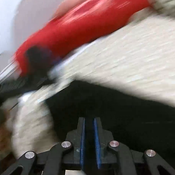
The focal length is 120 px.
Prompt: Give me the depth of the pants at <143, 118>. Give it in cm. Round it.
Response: About 13 centimetres

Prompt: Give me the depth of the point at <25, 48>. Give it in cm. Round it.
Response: About 40 centimetres

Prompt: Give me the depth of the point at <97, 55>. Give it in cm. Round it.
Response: About 35 centimetres

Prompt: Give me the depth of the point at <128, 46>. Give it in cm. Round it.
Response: About 34 centimetres

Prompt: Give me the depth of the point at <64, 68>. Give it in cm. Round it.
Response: About 38 centimetres

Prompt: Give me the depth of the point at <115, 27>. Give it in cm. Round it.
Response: About 47 centimetres

